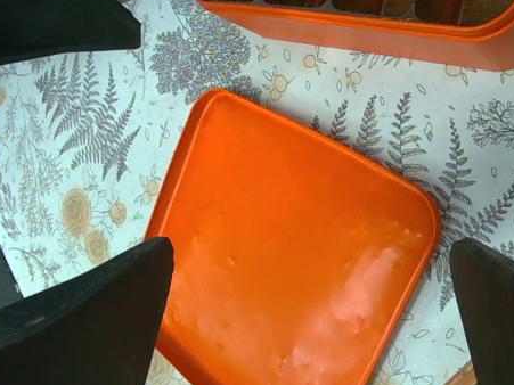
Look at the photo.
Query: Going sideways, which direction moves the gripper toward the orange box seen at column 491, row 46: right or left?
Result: right
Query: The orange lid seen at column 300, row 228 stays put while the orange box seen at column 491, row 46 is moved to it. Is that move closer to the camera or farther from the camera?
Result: farther
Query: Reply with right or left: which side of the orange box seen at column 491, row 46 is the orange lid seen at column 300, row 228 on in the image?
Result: left
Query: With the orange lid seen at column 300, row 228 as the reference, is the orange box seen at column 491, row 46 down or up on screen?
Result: up
